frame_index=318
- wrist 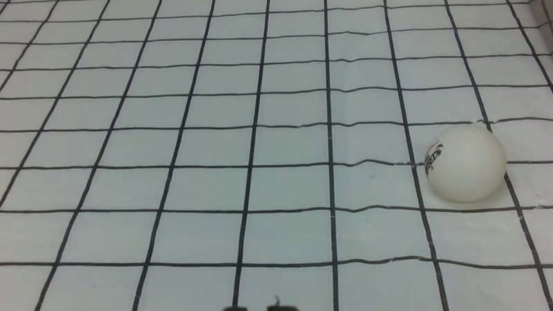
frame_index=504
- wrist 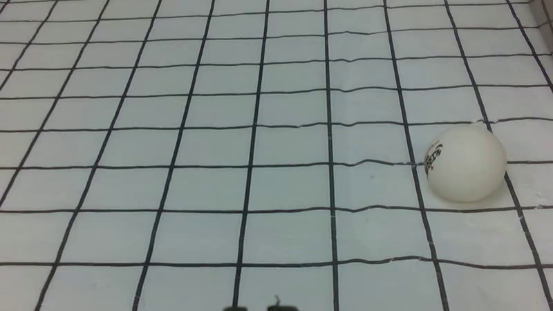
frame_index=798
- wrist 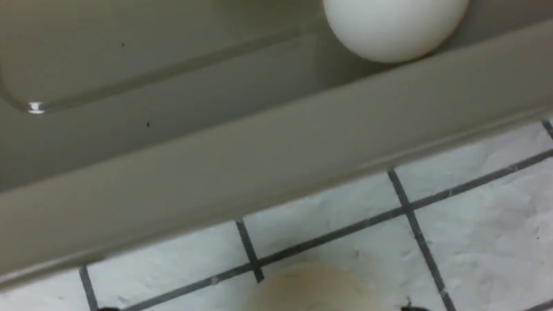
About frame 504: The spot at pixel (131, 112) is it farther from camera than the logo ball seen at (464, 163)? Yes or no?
yes
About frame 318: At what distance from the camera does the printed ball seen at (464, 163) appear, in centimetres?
31.9
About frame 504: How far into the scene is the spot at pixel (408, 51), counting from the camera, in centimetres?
45.5
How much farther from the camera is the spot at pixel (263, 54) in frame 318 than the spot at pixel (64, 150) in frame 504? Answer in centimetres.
7.9
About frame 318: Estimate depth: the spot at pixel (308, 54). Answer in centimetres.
45.9
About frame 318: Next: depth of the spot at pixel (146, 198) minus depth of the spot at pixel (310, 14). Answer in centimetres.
-15.7
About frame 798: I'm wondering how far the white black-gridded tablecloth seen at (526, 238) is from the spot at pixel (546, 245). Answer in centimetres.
0.6
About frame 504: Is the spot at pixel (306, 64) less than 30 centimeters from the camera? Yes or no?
no
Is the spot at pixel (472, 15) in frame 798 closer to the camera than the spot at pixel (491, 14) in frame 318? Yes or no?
yes
